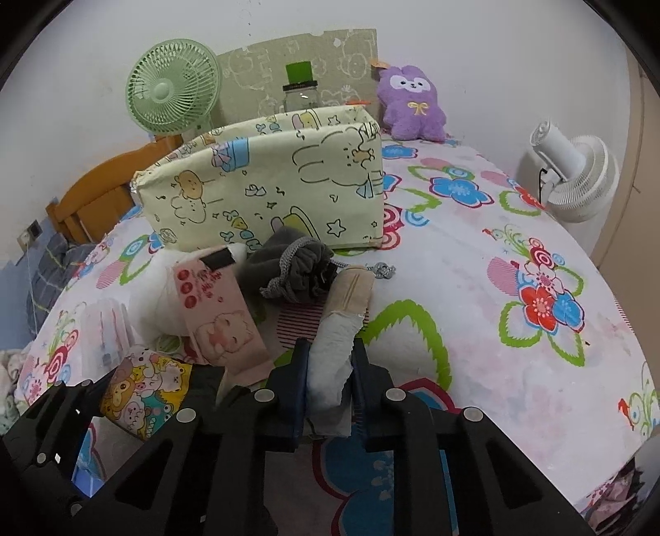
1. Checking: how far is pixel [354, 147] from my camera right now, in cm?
13.7 centimeters
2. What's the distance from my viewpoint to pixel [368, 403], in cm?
7.4 centimeters
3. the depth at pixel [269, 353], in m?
0.142 meters
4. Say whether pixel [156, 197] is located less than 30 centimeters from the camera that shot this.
yes
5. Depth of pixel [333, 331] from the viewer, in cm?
11.2 centimeters
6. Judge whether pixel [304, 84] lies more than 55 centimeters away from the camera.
no
